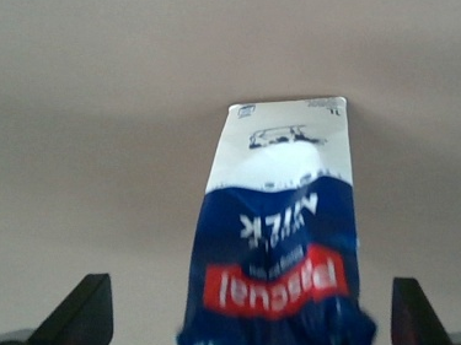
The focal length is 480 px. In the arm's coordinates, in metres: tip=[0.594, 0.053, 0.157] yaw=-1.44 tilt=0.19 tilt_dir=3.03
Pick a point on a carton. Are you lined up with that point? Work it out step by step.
Carton: at (279, 224)
Going straight down, the gripper lands at: (257, 289)
Offset right in the image ~ 0.008 m
Offset up in the image ~ 0.021 m
Image right, in the arm's axes = (cos(yaw), sin(yaw)) = (cos(-1.44), sin(-1.44)) = (0.130, -0.991)
Image up, in the arm's axes = (-sin(yaw), cos(yaw)) = (0.991, 0.130)
Move = offset right * image right + offset up * image up = 0.008 * (0.130, -0.991) + 0.021 * (0.991, 0.130) = (0.022, -0.005) m
Goal = tip + move = (0.594, 0.053) + (0.022, -0.005) = (0.616, 0.048) m
Distance to move = sqrt(0.022**2 + (-0.005)**2) = 0.023 m
Lined up (within 0.02 m)? 0.023 >= 0.02, so no
